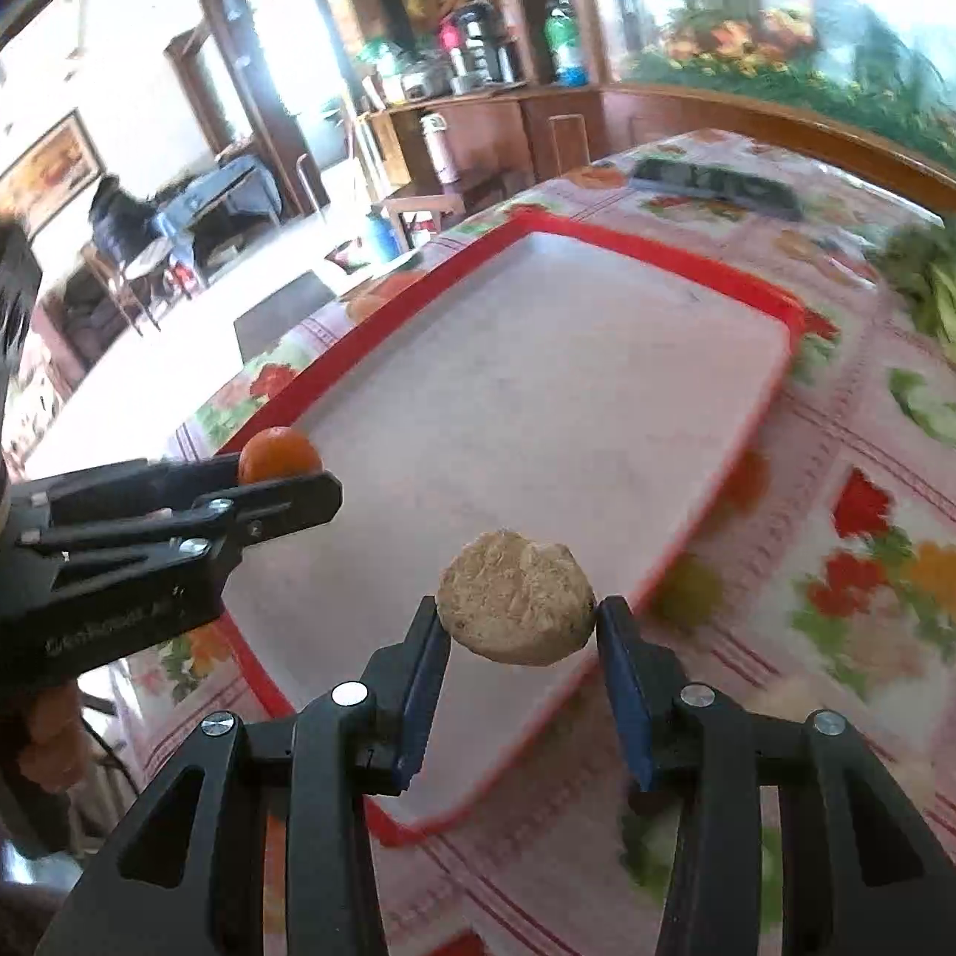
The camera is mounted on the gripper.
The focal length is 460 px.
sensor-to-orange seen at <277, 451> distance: 0.14 m
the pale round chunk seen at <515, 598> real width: 0.04 m
